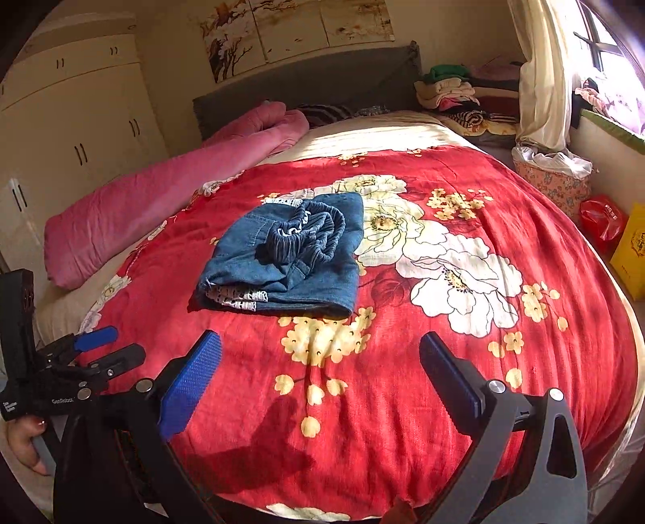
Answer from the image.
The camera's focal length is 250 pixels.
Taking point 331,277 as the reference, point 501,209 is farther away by 4.2 centimetres.
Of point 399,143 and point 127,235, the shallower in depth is point 127,235.
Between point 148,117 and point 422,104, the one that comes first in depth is point 422,104.
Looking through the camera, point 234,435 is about 16.6 centimetres away.
